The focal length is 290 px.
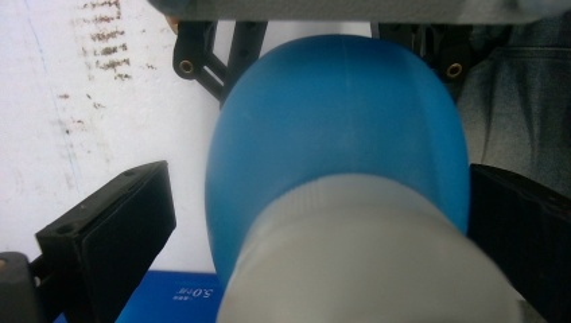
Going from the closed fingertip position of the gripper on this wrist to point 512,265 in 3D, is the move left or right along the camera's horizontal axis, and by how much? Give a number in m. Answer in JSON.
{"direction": "right", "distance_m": 0.049}

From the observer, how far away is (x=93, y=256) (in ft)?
0.200

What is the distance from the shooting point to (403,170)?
65 mm

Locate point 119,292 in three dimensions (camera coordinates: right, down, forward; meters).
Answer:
(-0.040, 0.032, 0.070)

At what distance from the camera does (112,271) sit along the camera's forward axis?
0.067 metres

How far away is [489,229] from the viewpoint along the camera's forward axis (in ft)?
0.264

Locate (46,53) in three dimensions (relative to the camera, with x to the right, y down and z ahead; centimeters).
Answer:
(-20.1, -9.1, 24.3)

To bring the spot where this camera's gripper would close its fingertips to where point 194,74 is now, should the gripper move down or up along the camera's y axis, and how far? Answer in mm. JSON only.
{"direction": "up", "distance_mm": 36}

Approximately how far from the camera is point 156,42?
23.3 cm

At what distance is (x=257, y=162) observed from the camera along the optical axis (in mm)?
81

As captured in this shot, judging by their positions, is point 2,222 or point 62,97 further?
point 2,222

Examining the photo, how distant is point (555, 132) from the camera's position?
30.8 cm

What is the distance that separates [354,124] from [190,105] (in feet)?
0.687

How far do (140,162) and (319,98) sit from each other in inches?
9.62

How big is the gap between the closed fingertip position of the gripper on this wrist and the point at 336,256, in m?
0.069

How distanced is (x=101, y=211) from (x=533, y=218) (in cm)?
9.9

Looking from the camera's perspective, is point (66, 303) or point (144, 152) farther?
point (144, 152)

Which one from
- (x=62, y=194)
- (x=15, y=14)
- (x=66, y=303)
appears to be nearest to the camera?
(x=66, y=303)

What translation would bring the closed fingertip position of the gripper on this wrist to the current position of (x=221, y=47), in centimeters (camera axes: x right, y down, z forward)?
(-6.0, -9.8, 11.7)

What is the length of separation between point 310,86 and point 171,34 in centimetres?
20.7

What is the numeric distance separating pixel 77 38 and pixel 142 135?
9.1 cm

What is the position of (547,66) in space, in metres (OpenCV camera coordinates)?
(0.274, -0.100, 0.305)

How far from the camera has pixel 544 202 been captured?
0.066 meters

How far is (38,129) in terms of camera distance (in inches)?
10.42

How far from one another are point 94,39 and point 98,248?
240 millimetres

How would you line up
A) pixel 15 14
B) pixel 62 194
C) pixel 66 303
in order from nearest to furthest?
1. pixel 66 303
2. pixel 15 14
3. pixel 62 194
